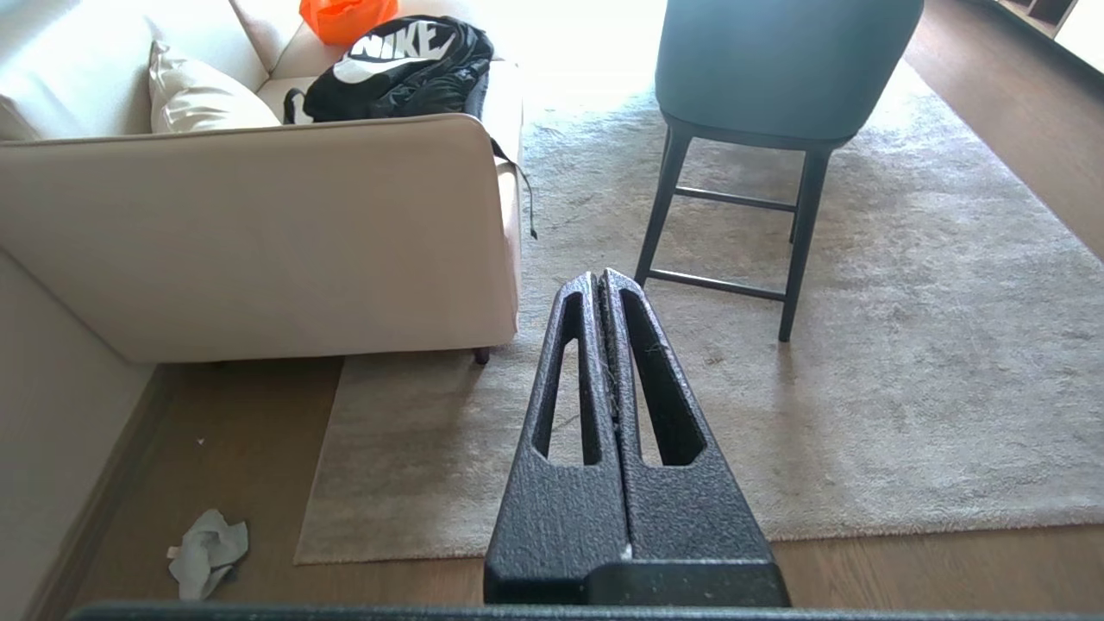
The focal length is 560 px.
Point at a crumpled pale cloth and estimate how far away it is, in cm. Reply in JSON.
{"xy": [206, 551], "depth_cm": 102.0}
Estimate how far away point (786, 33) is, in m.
0.83
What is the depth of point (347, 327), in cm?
110.8
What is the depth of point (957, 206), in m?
1.61
